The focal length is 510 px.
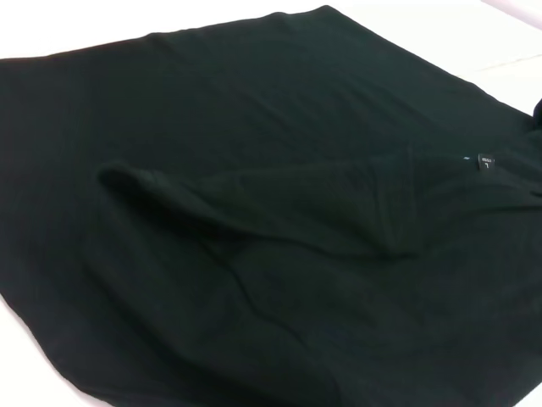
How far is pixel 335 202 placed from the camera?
354 mm

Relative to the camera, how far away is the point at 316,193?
0.356 m

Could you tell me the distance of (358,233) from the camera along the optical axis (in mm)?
339

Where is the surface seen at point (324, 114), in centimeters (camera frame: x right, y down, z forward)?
(5.2, -8.0, 45.1)

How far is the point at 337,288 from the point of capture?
29.5 cm

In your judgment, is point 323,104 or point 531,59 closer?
point 323,104

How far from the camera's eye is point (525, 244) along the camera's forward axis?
37.2cm

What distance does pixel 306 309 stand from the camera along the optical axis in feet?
0.924

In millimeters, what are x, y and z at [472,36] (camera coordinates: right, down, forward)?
(280, -231, 706)

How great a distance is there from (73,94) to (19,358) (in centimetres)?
22.6

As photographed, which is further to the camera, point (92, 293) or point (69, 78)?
point (69, 78)

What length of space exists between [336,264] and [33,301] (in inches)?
6.57

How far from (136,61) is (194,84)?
0.056 metres

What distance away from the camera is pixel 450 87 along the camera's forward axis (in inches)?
21.77

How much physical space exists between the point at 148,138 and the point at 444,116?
11.24 inches

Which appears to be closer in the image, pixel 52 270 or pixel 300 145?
pixel 52 270

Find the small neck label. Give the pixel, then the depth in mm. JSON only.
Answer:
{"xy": [484, 160], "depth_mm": 440}

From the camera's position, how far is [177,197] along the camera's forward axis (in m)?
0.315
